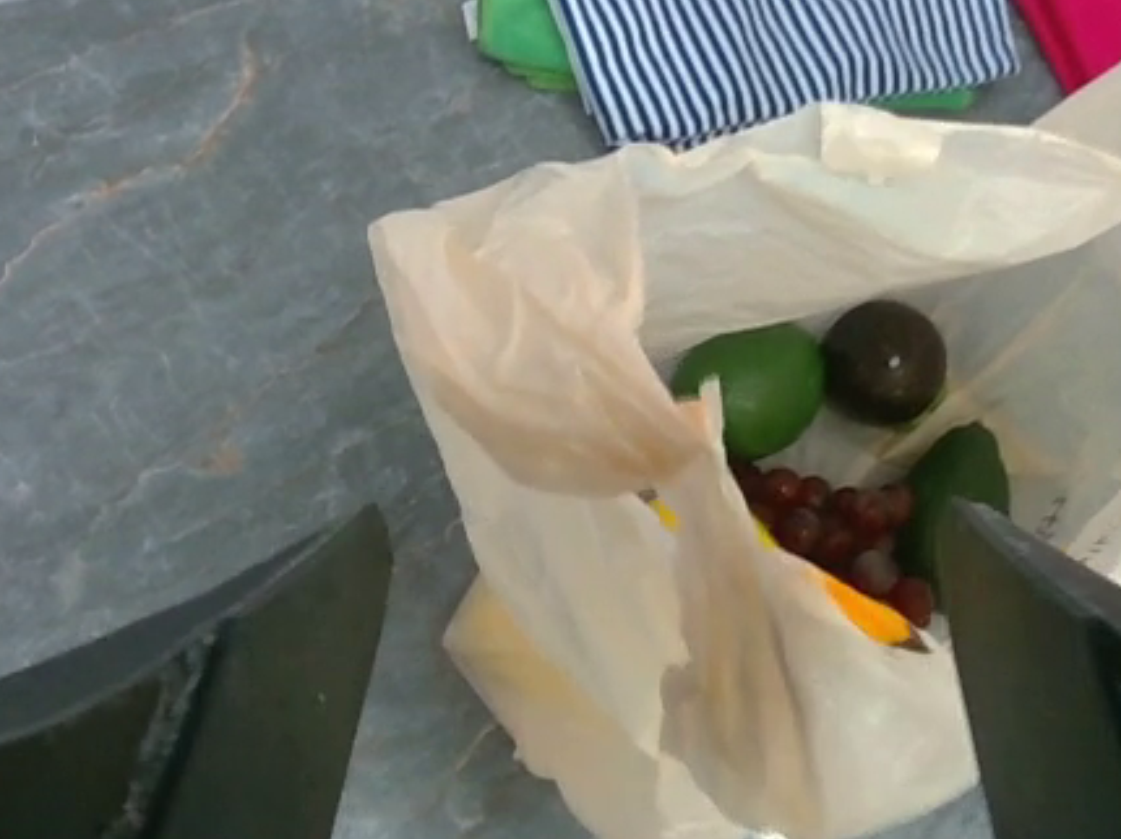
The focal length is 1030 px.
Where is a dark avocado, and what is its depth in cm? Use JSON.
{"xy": [885, 360], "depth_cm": 43.3}
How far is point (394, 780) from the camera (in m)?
0.443
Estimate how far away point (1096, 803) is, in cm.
9.5
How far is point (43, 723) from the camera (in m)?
0.071
